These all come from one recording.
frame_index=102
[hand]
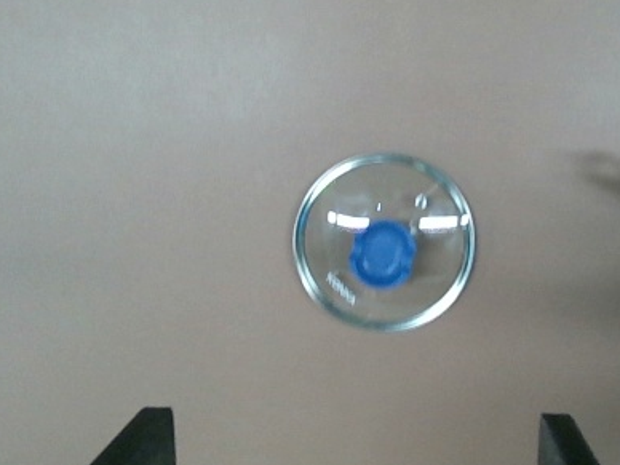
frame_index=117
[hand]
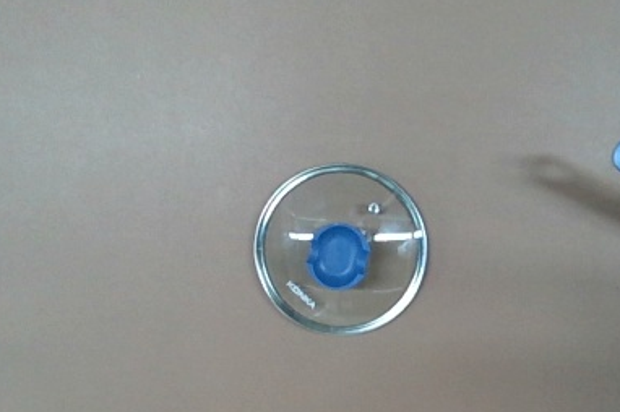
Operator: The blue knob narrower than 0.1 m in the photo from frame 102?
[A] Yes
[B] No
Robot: A
